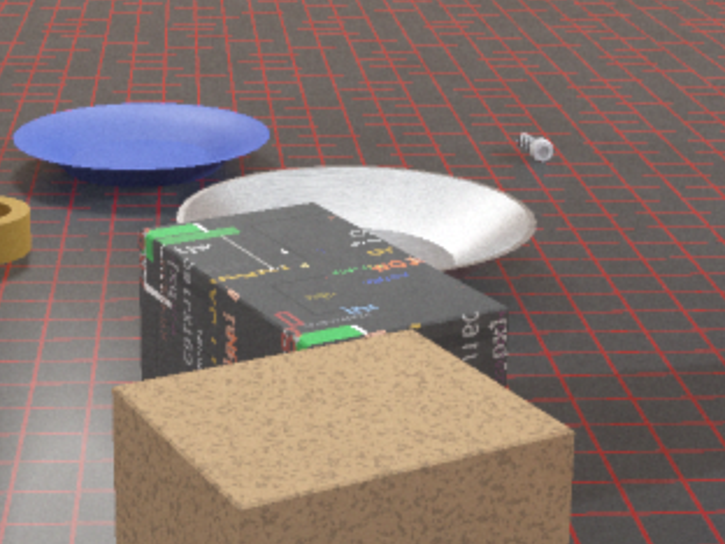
i need the depth for the point at (x=280, y=538) -> around 409 mm
Please tell me the depth of the box at pixel (x=340, y=538) as seen from the camera. -> around 418 mm
What's the distance to the plate at pixel (x=140, y=142) from the camera position? -> around 962 mm
Which is farther out, the point at (x=117, y=312) or the point at (x=317, y=366)? -> the point at (x=117, y=312)
